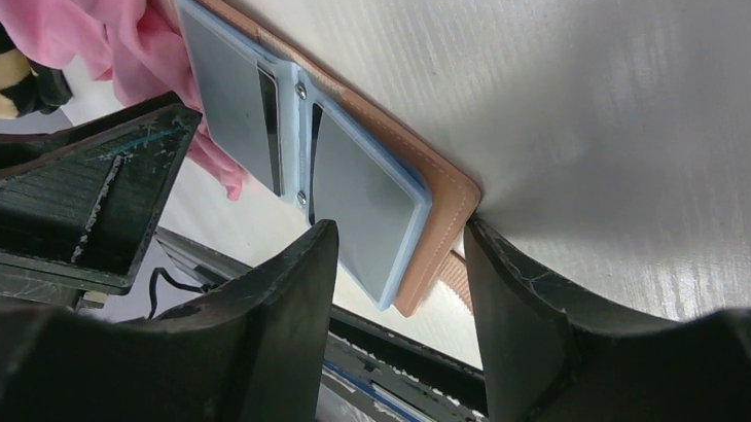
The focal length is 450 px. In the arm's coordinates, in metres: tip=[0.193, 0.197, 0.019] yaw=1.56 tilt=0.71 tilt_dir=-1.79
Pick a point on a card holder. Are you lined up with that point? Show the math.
Card holder: at (441, 192)
Spot straight below the gripper: (407, 220)
Gap right in the image ≈ 0.008 m
Gap up in the image ≈ 0.012 m
Image right, in the arm's axes = (cos(yaw), sin(yaw)) = (cos(1.56), sin(1.56)) = (0.011, 1.000)
Image up, in the arm's axes = (-sin(yaw), cos(yaw)) = (-1.000, 0.011)
Move = gap right × image right + gap up × image up = 0.008 × (0.011, 1.000) + 0.012 × (-1.000, 0.011) = (-0.012, 0.008) m
Target = tip + move = (0.193, 0.197) + (-0.012, 0.008) = (0.181, 0.205) m
Length of the move = √((-0.012)² + 0.008²) = 0.014 m
Lined up (within 0.02 m)? 0.014 < 0.02, so yes
